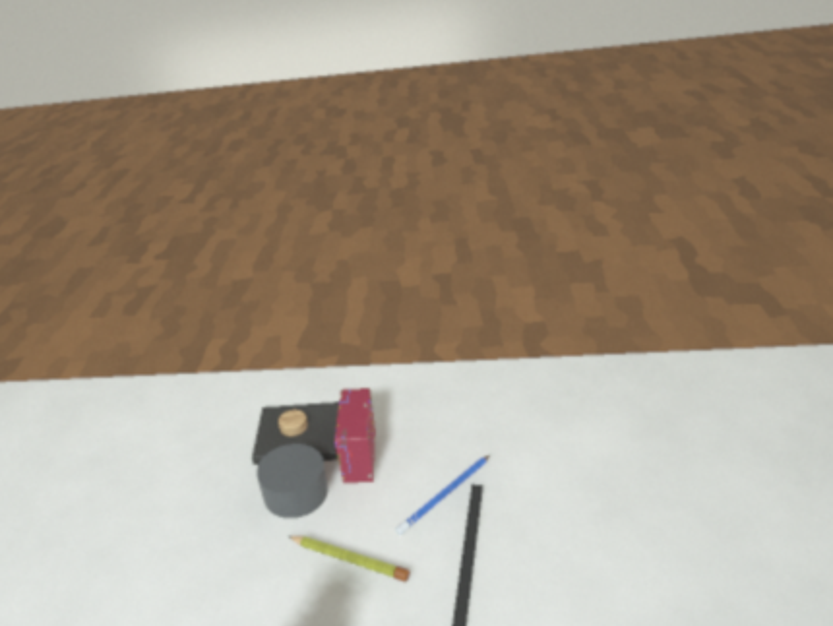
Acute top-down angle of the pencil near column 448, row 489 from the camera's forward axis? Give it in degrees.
46
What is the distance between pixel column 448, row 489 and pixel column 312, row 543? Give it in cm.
11.5
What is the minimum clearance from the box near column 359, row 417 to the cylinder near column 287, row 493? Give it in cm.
1.2
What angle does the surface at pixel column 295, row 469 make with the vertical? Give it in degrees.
90
